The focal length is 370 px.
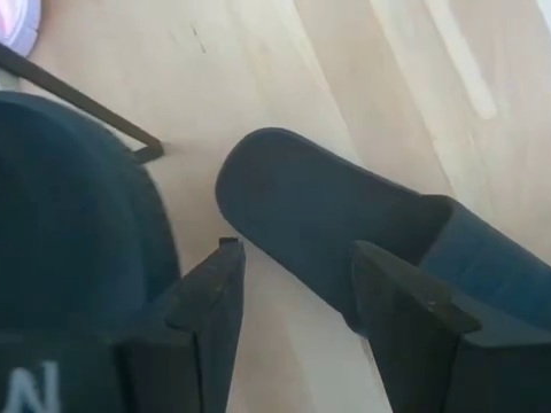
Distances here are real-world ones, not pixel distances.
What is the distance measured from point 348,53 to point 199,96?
0.112 meters

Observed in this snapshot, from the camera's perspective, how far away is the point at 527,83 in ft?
0.813

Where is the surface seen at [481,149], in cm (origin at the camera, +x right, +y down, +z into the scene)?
(13.6, -3.8, 25.0)

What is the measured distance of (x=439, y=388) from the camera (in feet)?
0.215

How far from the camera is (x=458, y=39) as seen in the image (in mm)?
254

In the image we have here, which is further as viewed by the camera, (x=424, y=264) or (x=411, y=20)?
(x=411, y=20)

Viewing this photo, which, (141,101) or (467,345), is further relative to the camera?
(141,101)

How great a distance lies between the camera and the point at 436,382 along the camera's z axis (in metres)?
0.066

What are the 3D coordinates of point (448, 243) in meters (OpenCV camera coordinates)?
(0.093, 0.020, 0.203)

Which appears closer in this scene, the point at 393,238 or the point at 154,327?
the point at 154,327

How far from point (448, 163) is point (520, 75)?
74mm

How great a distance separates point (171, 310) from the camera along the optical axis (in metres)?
0.066

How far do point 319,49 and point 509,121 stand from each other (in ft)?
0.444

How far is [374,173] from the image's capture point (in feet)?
0.784

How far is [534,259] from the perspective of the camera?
213mm

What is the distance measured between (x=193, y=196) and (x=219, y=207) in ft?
0.116

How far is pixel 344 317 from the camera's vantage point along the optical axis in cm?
24.5

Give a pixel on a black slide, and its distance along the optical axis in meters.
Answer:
(401, 241), 0.222 meters
